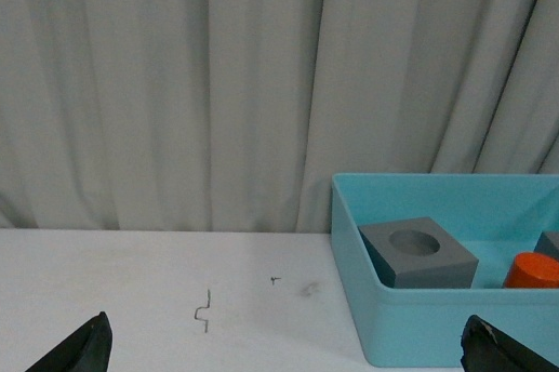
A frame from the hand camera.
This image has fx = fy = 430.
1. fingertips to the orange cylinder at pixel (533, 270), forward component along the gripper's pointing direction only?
The orange cylinder at pixel (533, 270) is 0.258 m ahead.
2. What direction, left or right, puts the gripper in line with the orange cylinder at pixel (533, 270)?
Right, no doubt.
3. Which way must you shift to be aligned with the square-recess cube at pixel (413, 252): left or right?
Pretty sure it's right.
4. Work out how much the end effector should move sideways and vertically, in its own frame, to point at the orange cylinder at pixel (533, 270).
To center the orange cylinder at pixel (533, 270) on the tool axis, the gripper moves 0.275 m right and 0.171 m down.
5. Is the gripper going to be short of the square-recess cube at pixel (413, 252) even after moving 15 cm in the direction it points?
Yes
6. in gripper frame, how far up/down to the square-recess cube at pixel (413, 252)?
In the gripper's own frame, the vertical correction needed to align with the square-recess cube at pixel (413, 252) is 0.180 m down.
